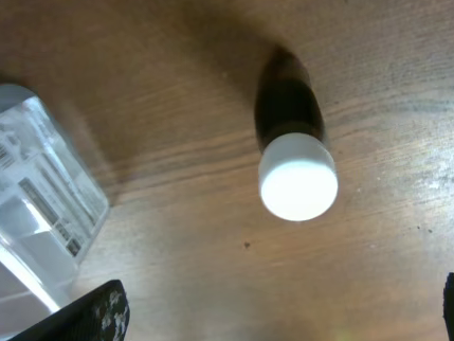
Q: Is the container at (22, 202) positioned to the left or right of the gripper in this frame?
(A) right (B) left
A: B
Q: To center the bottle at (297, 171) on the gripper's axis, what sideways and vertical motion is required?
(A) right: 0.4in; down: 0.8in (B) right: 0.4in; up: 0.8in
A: B
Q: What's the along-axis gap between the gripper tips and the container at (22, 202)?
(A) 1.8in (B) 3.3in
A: B
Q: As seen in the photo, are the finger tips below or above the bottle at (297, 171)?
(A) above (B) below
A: B
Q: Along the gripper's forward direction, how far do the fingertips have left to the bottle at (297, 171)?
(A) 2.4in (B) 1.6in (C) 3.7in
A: B
